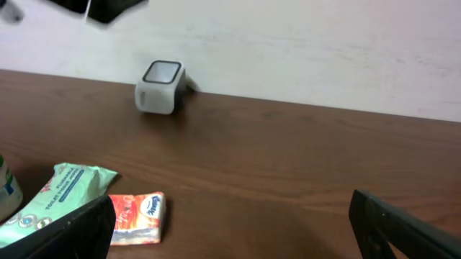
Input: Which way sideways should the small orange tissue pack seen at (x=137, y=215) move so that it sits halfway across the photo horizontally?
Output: right
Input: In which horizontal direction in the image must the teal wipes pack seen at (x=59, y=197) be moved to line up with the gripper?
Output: right
